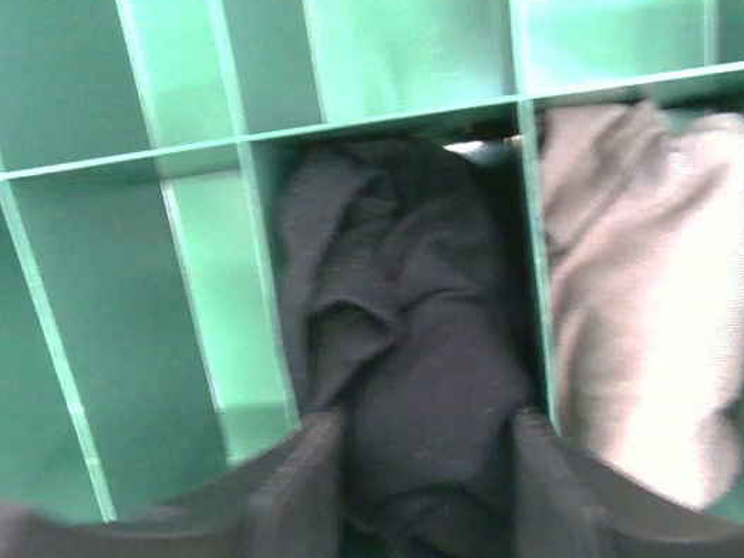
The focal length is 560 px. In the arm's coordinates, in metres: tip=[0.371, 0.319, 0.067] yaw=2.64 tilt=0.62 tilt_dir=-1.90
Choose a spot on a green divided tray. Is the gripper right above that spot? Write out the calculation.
Green divided tray: at (144, 120)
Where the gripper would land: (426, 412)
Offset right in the image ≈ -0.099 m
Offset up in the image ≈ 0.081 m
Image right, in the arm's axes = (cos(yaw), sin(yaw)) = (cos(2.64), sin(2.64)) = (-0.877, 0.481)
Image up, in the arm's axes = (-sin(yaw), cos(yaw)) = (-0.481, -0.877)
Move = offset right · image right + offset up · image up = -0.099 · (-0.877, 0.481) + 0.081 · (-0.481, -0.877) = (0.048, -0.119) m
Target = tip + move = (0.371, 0.319) + (0.048, -0.119) = (0.419, 0.200) m
Distance to move = √(0.048² + (-0.119)²) = 0.128 m
Lined up (within 0.02 m)? 0.128 ≥ 0.02, so no
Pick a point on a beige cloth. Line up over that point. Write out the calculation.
Beige cloth: at (660, 212)
Where the gripper would land: (426, 412)
Offset right in the image ≈ 0.055 m
Offset up in the image ≈ 0.053 m
Image right, in the arm's axes = (cos(yaw), sin(yaw)) = (cos(2.64), sin(2.64)) = (-0.877, 0.481)
Image up, in the arm's axes = (-sin(yaw), cos(yaw)) = (-0.481, -0.877)
Move = offset right · image right + offset up · image up = 0.055 · (-0.877, 0.481) + 0.053 · (-0.481, -0.877) = (-0.074, -0.020) m
Target = tip + move = (0.371, 0.319) + (-0.074, -0.020) = (0.297, 0.299) m
Distance to move = √((-0.074)² + (-0.020)²) = 0.077 m
Lined up before moving (within 0.02 m)? 0.077 ≥ 0.02, so no
